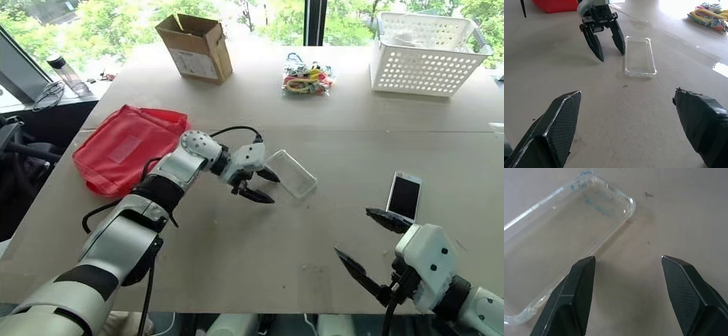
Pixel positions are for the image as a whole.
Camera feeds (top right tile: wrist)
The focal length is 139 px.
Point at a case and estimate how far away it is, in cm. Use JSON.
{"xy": [640, 57], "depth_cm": 28.7}
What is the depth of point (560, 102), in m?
0.072
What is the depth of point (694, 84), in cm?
24.7
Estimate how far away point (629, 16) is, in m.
0.423
